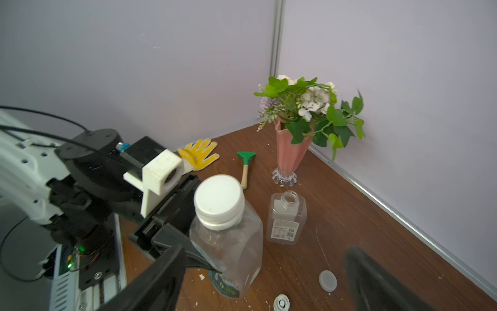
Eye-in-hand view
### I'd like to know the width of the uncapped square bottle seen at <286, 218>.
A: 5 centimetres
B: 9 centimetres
B

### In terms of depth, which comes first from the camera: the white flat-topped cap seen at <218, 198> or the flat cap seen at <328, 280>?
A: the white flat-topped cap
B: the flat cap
A

